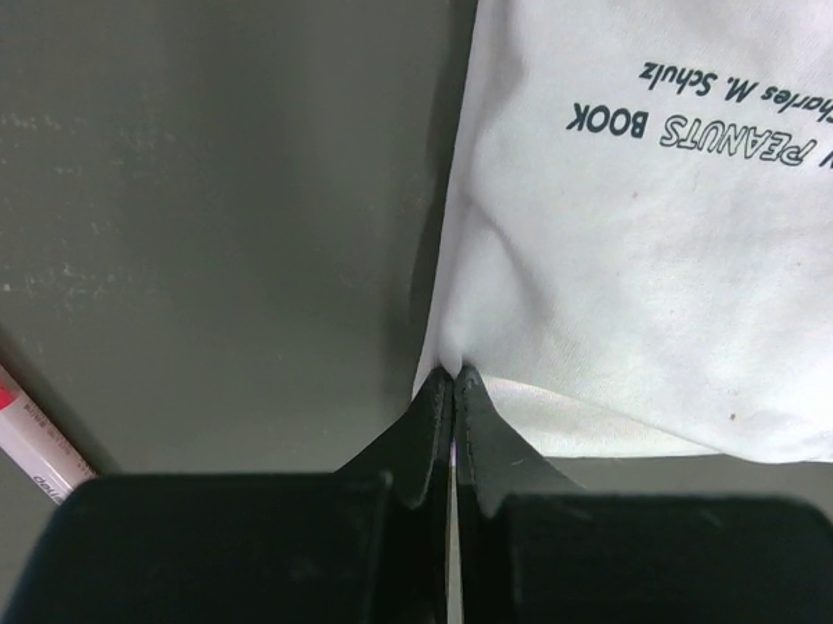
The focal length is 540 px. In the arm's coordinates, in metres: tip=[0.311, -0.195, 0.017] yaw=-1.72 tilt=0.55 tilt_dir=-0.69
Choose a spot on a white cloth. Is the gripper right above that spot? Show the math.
White cloth: at (665, 244)
Going straight down, the gripper lands at: (449, 375)
Gap right in the image ≈ 0.051 m
Gap up in the image ≈ 0.039 m
Image right, in the arm's axes = (cos(yaw), sin(yaw)) = (cos(-1.72), sin(-1.72)) = (-0.149, -0.989)
Image up, in the arm's axes = (-sin(yaw), cos(yaw)) = (0.989, -0.149)
Move = gap right × image right + gap up × image up = 0.051 × (-0.149, -0.989) + 0.039 × (0.989, -0.149) = (0.031, -0.056) m
New position = tip + move = (0.311, -0.195) + (0.031, -0.056) = (0.342, -0.251) m
Distance to move = √(0.031² + (-0.056)²) = 0.064 m
Lined up (within 0.02 m)? 0.064 ≥ 0.02, so no
